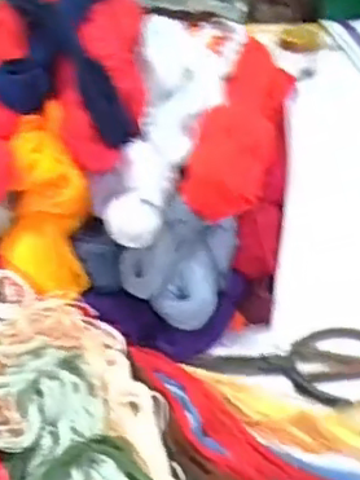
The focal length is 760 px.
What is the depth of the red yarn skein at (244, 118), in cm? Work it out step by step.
Edge pixels: (260, 43), (208, 221)
Real size ~ 18.3 cm
Size in the image = sqrt((260 - 208)**2 + (221 - 43)**2) = 185 px
Distance = focal length * real size / size in the image = 760 * 18.3 / 185 = 75.2 cm
